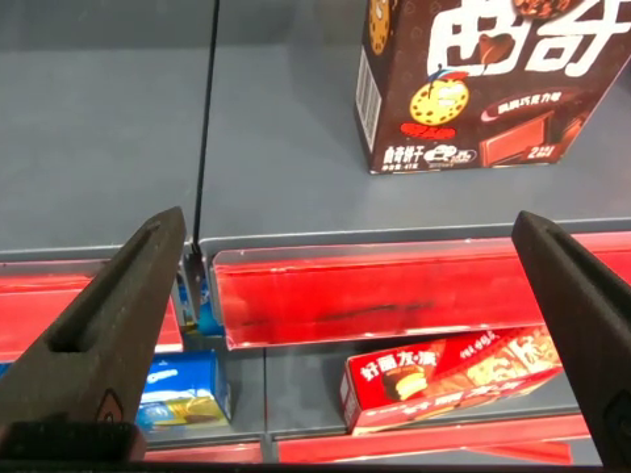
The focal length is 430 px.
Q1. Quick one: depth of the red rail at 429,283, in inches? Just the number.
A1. 6.8

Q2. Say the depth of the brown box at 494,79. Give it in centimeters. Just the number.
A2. 15.2

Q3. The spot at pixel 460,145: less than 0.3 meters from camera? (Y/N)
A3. Y

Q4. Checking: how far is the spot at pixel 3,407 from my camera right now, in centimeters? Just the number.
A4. 6.4

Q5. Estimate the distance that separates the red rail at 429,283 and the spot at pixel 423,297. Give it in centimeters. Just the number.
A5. 0.7

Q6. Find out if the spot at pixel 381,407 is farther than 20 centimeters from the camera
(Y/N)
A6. Y

